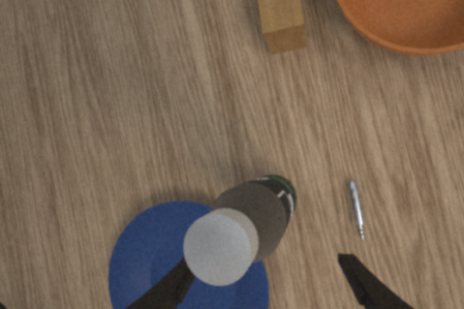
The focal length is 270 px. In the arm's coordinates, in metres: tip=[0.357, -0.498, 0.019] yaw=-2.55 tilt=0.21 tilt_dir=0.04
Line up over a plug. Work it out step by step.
Plug: pixel (356, 206)
Going straight down, the gripper lands at: (273, 250)
Offset right in the picture ≈ 0.057 m
Offset up in the picture ≈ 0.009 m
Picture right, in the arm's axes = (cos(yaw), sin(yaw)) = (cos(-2.55), sin(-2.55)) = (-0.830, -0.558)
Picture up, in the arm's axes = (-sin(yaw), cos(yaw)) = (0.558, -0.830)
Move = offset right × picture right + offset up × picture up = 0.057 × (-0.830, -0.558) + 0.009 × (0.558, -0.830) = (-0.042, -0.039) m
Goal = tip + move = (0.357, -0.498) + (-0.042, -0.039) = (0.315, -0.537) m
Distance to move = √((-0.042)² + (-0.039)²) = 0.057 m
Lined up before the move (within 0.02 m)? 0.057 ≥ 0.02, so no
